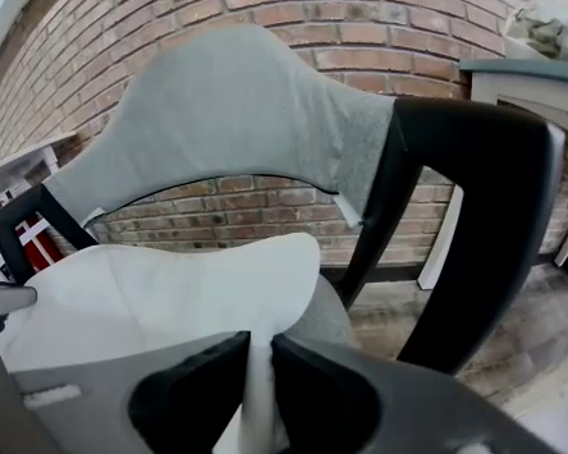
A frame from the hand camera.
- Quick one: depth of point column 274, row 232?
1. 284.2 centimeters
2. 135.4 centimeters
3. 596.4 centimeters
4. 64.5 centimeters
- 4
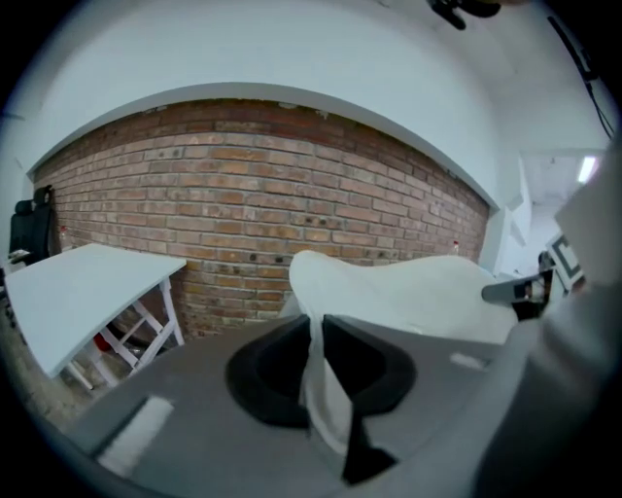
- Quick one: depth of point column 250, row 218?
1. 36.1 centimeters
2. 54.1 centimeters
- 2
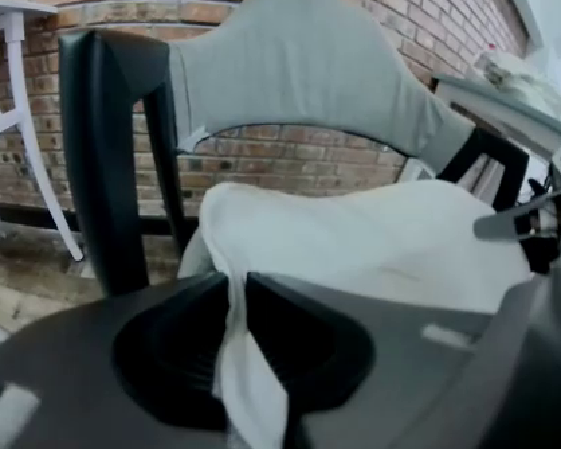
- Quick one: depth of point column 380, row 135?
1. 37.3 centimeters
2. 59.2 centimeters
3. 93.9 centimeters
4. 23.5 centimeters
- 1
